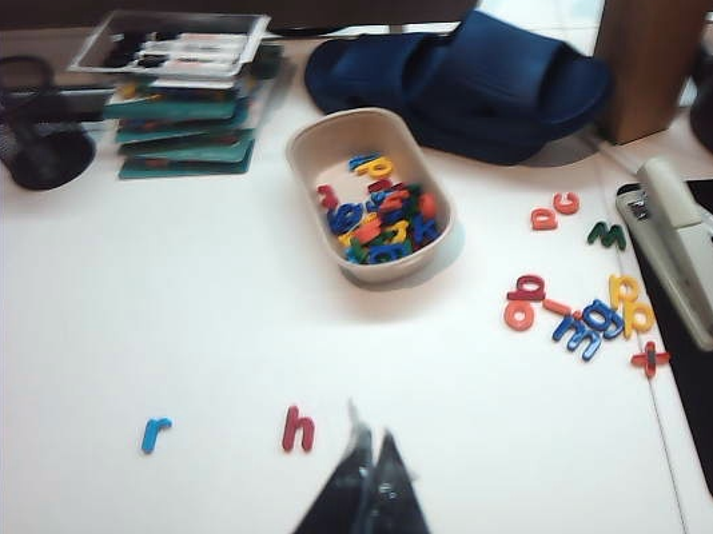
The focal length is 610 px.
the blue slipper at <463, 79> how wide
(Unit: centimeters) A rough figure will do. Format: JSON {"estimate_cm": 14}
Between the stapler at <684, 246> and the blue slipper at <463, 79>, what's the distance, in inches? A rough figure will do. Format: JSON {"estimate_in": 9}
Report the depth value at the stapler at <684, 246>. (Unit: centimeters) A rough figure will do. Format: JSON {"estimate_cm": 47}
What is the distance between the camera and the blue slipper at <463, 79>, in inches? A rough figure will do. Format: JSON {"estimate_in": 21}
